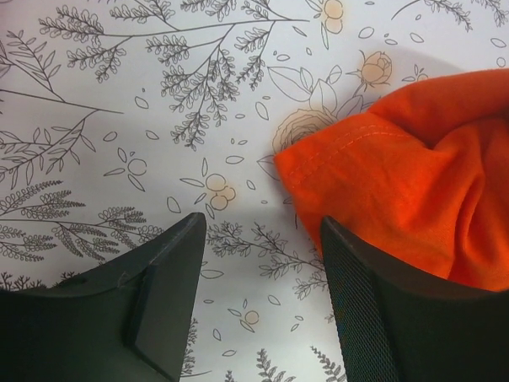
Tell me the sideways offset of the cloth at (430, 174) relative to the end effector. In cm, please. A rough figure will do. 7 cm right.
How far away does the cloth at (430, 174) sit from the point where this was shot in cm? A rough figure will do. Depth: 13 cm.
